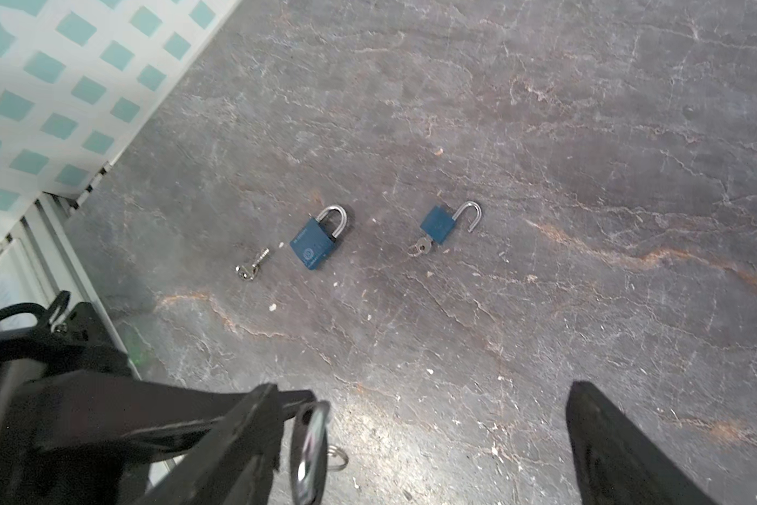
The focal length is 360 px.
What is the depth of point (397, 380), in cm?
31.2
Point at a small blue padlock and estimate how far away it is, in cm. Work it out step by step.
Location: (312, 245)
Endpoints: (299, 257), (344, 210)
Size in pixels = sqrt((344 - 299)^2 + (257 - 210)^2) = 65 px
True size: about 6.3 cm
Distance from the camera = focal length * true size / size in pixels = 360 * 6.3 / 65 = 34.9 cm
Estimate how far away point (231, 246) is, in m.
0.405
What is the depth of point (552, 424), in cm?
27.1
